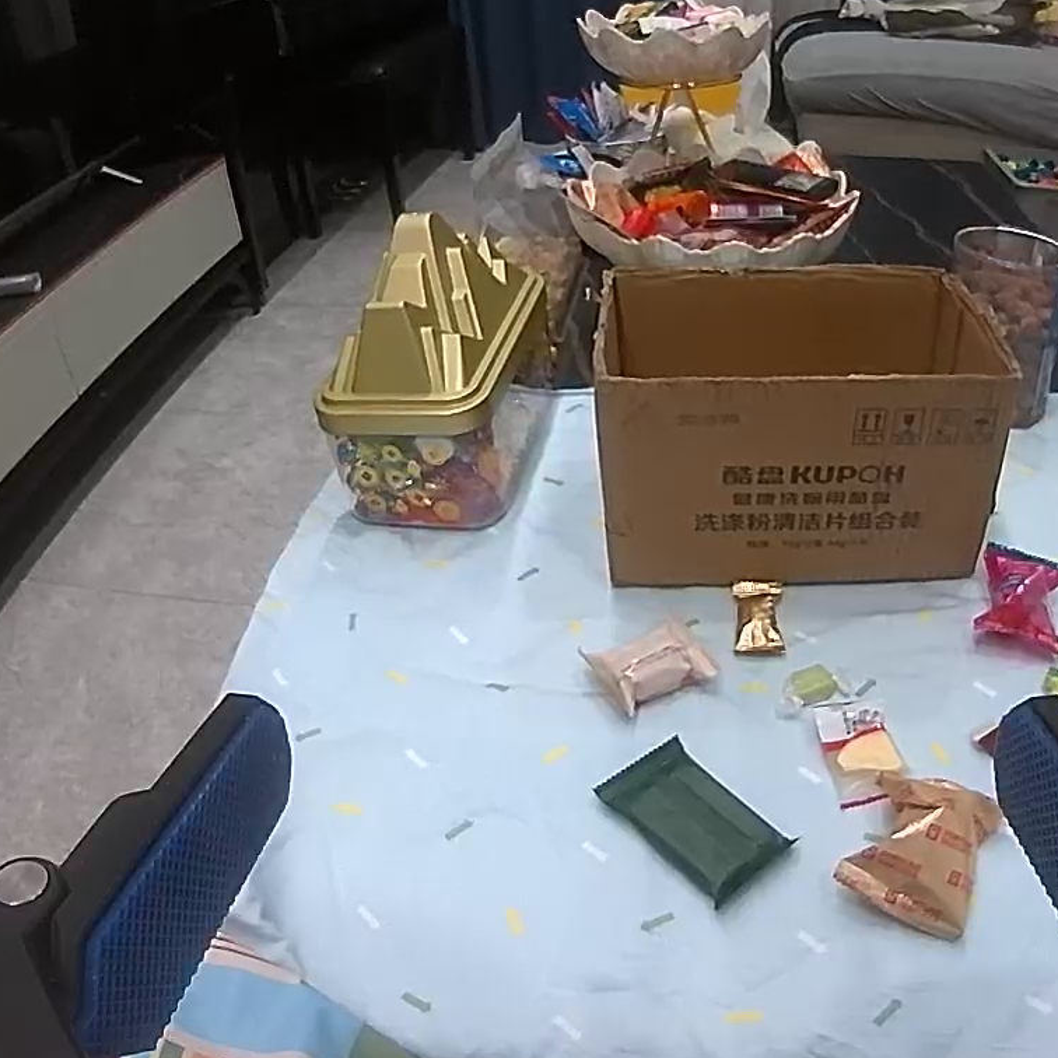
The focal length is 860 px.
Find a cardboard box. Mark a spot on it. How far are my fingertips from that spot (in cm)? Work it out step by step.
Where the fingertips would meet: at (640, 681), depth ≈ 13.1 cm
Cardboard box: at (788, 424), depth ≈ 45.8 cm
Forward = object depth − fingertip depth = 45.8 − 13.1 = 32.7 cm
Right of the fingertips ≈ 7.9 cm
Down from the fingertips ≈ -5.2 cm
Distance = √(forward² + right² + down²) = √(32.7² + 7.9² + (-5.2)²) = 34.0 cm
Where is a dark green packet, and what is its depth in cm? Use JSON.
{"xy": [687, 816], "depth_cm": 39.6}
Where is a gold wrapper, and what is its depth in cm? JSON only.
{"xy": [920, 873], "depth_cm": 34.0}
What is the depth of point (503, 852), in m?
0.391
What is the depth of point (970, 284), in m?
0.625
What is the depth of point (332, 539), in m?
0.585
